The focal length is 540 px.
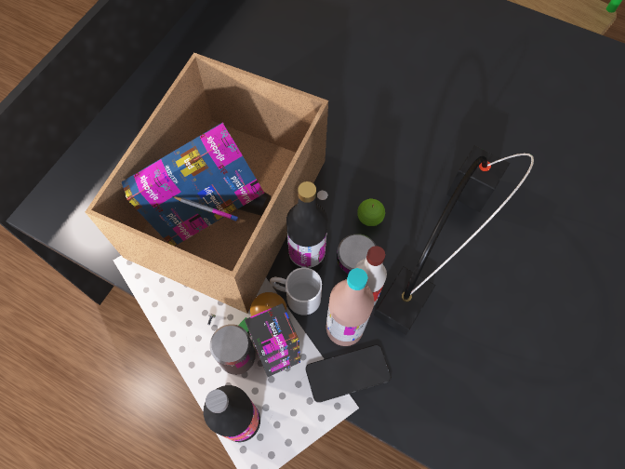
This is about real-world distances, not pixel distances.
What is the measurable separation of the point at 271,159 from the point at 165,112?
0.279 m

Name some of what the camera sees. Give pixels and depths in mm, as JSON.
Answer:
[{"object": "bottle", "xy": [307, 230], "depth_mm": 953}, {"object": "can", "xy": [352, 250], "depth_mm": 1123}]

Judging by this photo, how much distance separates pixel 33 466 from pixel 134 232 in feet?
3.422

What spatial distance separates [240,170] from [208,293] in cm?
25.9

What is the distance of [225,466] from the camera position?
5.089 ft

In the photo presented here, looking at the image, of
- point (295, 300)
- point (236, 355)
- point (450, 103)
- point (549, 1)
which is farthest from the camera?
point (549, 1)

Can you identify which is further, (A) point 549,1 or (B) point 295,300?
(A) point 549,1

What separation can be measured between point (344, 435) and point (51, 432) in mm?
873

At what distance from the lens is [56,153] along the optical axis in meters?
1.230

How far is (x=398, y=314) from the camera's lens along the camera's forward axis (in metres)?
1.062

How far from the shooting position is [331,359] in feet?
3.461

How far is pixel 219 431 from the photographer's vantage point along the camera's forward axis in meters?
0.822

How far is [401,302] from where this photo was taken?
1.071 metres

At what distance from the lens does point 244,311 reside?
1092mm

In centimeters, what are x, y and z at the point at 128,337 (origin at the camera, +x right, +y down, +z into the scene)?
(-58.7, 32.8, 170.1)

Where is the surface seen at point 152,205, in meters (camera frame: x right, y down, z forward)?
(-0.301, -0.055, 1.000)

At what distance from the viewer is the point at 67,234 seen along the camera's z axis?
3.834 ft

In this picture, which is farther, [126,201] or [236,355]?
[126,201]
